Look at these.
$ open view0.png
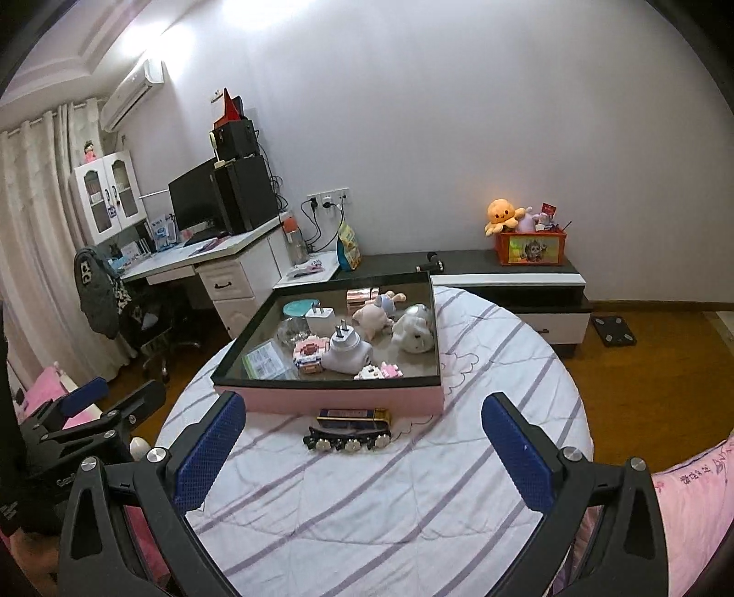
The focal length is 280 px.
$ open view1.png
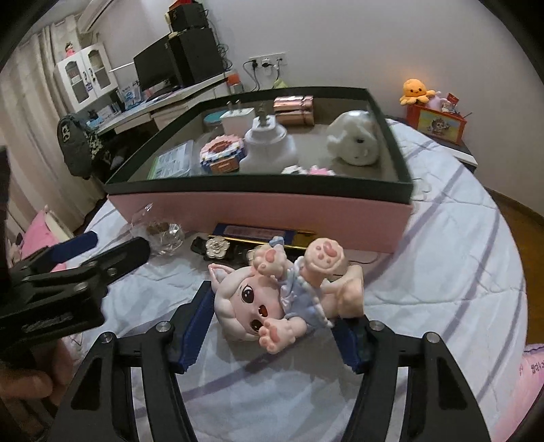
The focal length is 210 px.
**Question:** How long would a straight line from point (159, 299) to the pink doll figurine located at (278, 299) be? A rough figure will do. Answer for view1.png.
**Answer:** About 11cm.

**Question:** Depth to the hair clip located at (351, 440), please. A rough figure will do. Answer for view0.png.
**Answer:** It's about 27cm away.

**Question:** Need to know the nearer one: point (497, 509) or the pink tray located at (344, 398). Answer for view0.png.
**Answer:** Point (497, 509) is nearer the lens.

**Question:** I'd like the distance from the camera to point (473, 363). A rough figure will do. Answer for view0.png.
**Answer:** About 33cm.

